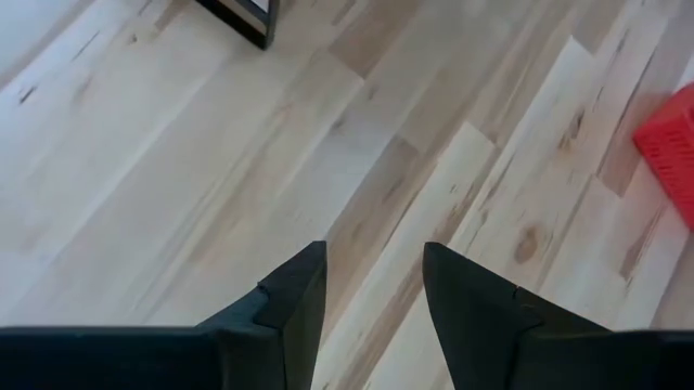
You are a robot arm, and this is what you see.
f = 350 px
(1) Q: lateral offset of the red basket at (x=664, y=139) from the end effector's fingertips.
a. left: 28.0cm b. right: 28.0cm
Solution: b. right: 28.0cm
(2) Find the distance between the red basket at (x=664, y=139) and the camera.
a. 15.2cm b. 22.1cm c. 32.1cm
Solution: c. 32.1cm
